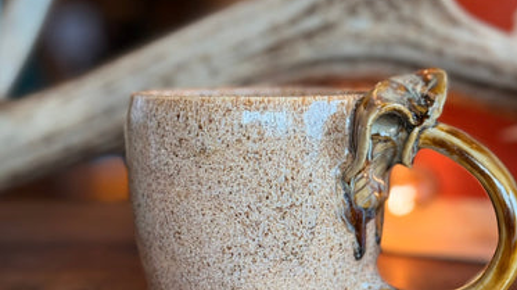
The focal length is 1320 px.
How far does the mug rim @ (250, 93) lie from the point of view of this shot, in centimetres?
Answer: The camera is 49.7 centimetres from the mug rim @ (250, 93).
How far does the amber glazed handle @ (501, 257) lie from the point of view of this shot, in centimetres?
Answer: The camera is 42.0 centimetres from the amber glazed handle @ (501, 257).
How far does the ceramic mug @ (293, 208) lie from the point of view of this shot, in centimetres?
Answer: The camera is 42.3 centimetres from the ceramic mug @ (293, 208).
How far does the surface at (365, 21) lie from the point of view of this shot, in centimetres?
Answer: The camera is 55.7 centimetres from the surface at (365, 21).
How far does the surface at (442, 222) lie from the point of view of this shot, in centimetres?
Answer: The camera is 61.0 centimetres from the surface at (442, 222).
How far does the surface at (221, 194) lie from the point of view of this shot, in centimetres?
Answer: The camera is 42.4 centimetres from the surface at (221, 194).
